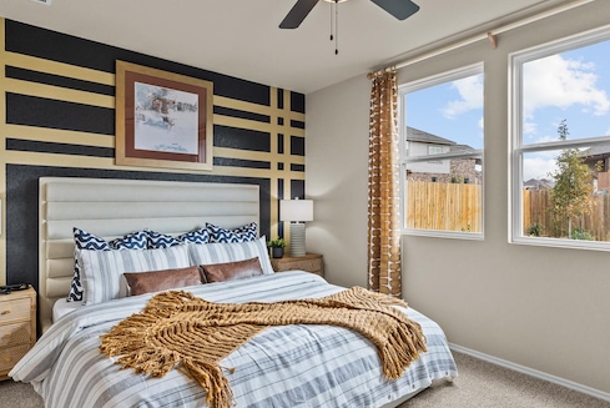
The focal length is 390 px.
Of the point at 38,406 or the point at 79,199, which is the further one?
the point at 79,199

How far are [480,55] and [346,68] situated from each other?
1.28m

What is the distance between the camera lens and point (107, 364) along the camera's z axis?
1688mm

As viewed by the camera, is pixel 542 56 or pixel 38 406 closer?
pixel 38 406

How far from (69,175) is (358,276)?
2.92 metres

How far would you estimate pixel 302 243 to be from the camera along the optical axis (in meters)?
4.44

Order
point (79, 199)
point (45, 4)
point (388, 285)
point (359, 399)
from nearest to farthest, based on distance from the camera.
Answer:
1. point (359, 399)
2. point (45, 4)
3. point (79, 199)
4. point (388, 285)

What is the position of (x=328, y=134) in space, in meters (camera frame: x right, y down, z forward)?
(0.27, -0.82, 4.53)

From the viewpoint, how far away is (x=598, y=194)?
268 centimetres

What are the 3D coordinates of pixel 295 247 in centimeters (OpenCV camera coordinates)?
(-12, 49, 442)

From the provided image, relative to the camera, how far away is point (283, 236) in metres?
4.64

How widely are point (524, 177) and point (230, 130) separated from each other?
9.23ft

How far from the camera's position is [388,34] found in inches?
125

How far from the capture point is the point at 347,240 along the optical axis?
4317mm

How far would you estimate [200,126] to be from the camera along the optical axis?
390 cm

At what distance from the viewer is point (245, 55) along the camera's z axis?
11.8ft

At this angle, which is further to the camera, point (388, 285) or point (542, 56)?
point (388, 285)

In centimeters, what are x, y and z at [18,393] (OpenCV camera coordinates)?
(-191, 126, 256)

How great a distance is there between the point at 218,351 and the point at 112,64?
2.80m

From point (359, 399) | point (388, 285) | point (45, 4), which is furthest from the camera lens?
point (388, 285)

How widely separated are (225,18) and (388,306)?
7.88ft

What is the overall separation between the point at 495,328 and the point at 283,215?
7.58ft

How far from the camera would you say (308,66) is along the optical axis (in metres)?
3.90
